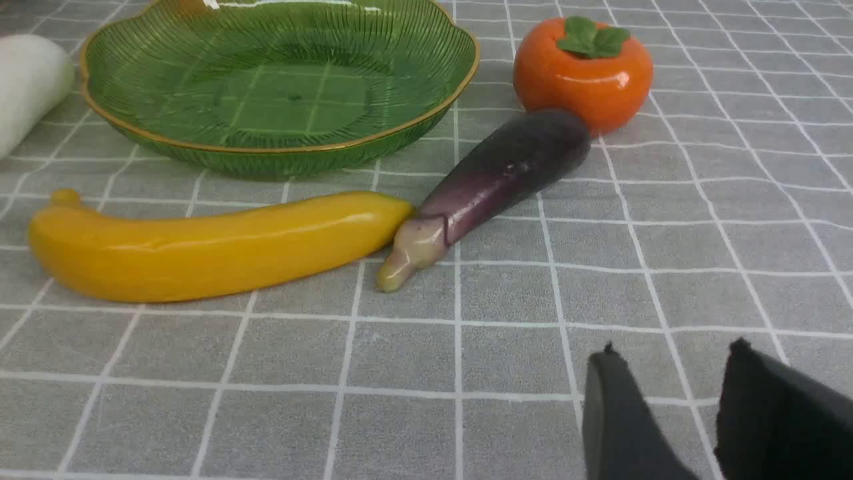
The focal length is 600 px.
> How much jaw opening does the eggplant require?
3.4 centimeters
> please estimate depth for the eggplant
31.5 centimeters
